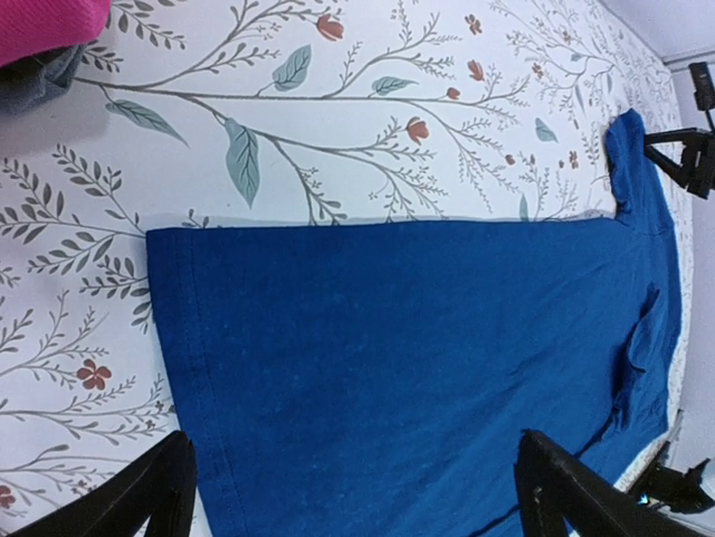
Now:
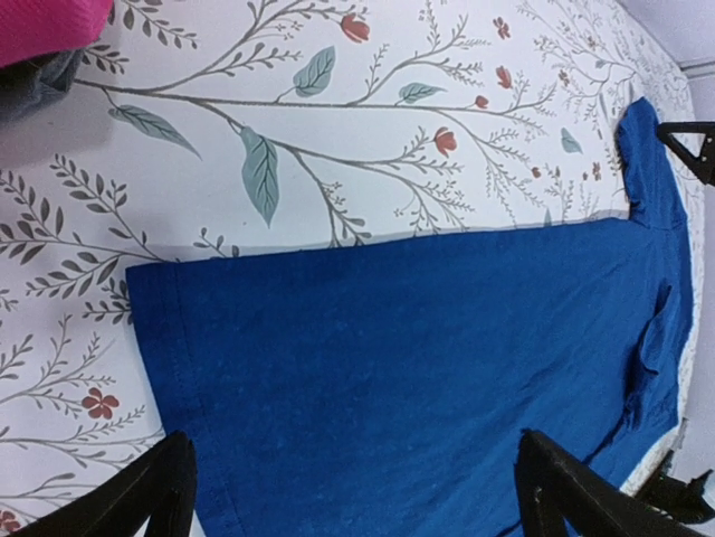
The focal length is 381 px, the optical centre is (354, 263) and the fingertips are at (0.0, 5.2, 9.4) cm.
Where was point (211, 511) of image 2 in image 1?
[209, 474]
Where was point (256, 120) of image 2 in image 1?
[238, 112]
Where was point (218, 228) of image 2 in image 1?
[204, 210]
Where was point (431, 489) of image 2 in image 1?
[422, 468]
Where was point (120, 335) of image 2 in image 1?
[113, 308]
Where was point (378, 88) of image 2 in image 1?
[351, 82]
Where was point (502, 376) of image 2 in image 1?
[490, 360]
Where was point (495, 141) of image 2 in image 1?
[467, 130]
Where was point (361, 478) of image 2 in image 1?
[354, 450]
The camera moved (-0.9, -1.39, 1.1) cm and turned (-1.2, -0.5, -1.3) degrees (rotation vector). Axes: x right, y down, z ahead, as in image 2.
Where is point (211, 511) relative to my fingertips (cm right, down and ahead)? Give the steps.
Same point in image 1: (209, 474)
Lens distortion: too large to triangulate
Depth by eye ≈ 14.1 cm
Right of the camera ≈ -6.5 cm
Down from the camera ≈ 11.4 cm
Offset = (right, down, depth) - fingertips = (-6.5, 11.4, 14.1) - (0.0, 5.2, 9.4) = (-6.5, 6.2, 4.7) cm
Between the fingers? no
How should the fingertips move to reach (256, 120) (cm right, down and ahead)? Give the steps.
Same point in image 1: (238, 112)
Lens distortion: too large to triangulate
Depth by eye ≈ 14.5 cm
Right of the camera ≈ -4.0 cm
Down from the camera ≈ -5.8 cm
Offset = (right, down, depth) - fingertips = (-4.0, -5.8, 14.5) - (0.0, 5.2, 9.4) = (-4.0, -11.0, 5.1) cm
Between the fingers? no
